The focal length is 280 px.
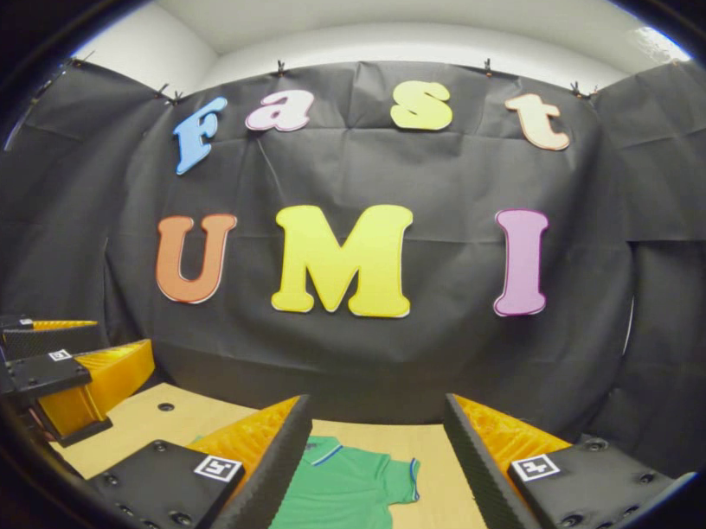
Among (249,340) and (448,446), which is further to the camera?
(249,340)

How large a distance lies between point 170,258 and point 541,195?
3.734ft

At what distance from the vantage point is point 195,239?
0.745 meters

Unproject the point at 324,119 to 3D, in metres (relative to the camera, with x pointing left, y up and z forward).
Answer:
(0.103, 0.531, 0.780)

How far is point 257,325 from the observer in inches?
27.19

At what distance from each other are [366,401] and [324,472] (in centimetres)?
26.9

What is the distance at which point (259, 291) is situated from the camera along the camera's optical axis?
70.7 cm

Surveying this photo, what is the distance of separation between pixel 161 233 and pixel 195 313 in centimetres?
33.6

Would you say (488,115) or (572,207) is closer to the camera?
(572,207)

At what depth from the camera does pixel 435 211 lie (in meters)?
0.681

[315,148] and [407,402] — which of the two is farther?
[315,148]

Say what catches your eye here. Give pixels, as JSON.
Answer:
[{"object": "wooden table", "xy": [445, 514]}]

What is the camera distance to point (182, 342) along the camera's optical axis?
703 mm

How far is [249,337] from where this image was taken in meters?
0.690

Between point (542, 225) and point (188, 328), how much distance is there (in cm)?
106.7

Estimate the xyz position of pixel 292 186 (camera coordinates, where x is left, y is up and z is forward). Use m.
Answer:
(0.173, 0.252, 0.746)

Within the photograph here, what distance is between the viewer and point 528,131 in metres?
0.676

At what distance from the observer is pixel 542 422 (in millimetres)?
557
